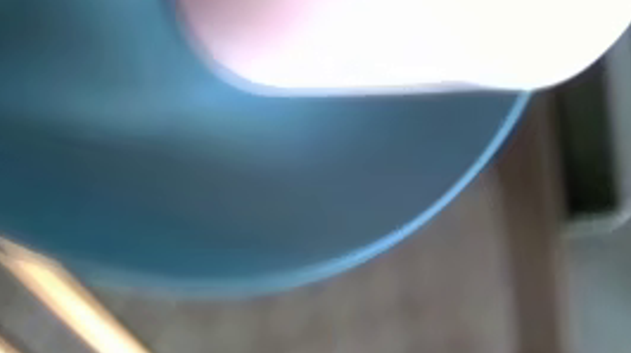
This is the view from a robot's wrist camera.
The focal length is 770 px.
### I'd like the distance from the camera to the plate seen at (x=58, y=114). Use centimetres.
Approximately 17.5 centimetres.

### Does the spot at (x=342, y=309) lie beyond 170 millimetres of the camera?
Yes.

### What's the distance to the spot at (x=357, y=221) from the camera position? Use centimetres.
Approximately 17.4 centimetres.

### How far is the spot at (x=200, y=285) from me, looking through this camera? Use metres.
Approximately 0.142 metres.

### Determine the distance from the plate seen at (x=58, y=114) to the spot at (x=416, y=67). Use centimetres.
Approximately 8.3 centimetres.

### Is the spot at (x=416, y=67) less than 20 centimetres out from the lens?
Yes.

